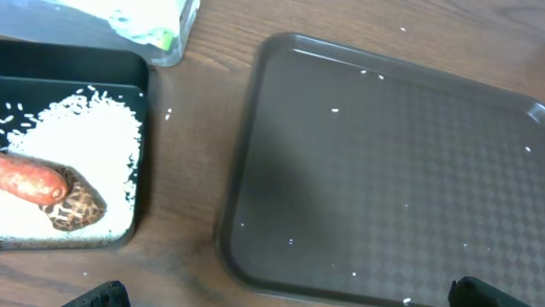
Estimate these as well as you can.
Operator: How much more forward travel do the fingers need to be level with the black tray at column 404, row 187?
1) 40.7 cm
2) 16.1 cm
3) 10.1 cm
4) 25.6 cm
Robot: 4
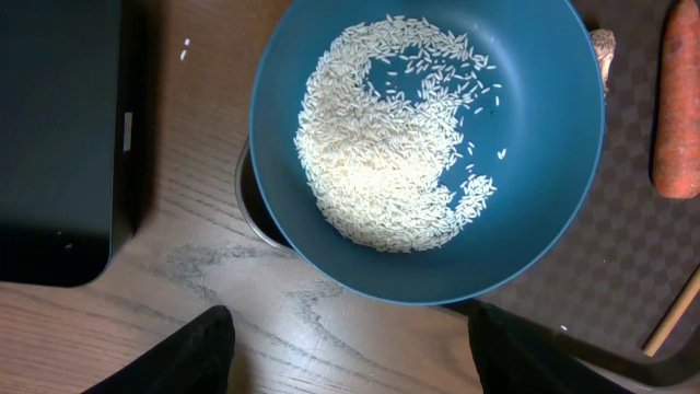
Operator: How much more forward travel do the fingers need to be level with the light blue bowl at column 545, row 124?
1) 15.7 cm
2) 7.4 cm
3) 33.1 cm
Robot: 1
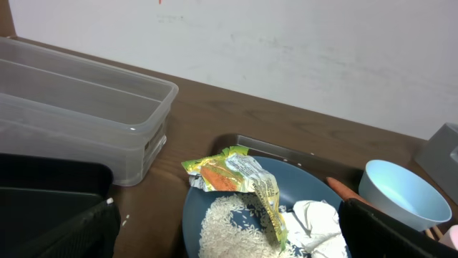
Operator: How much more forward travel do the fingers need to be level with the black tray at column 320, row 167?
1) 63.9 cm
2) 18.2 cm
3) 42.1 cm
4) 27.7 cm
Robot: 4
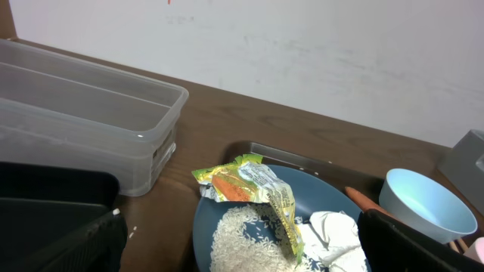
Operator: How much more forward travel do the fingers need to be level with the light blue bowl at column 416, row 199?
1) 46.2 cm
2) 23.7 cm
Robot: 2
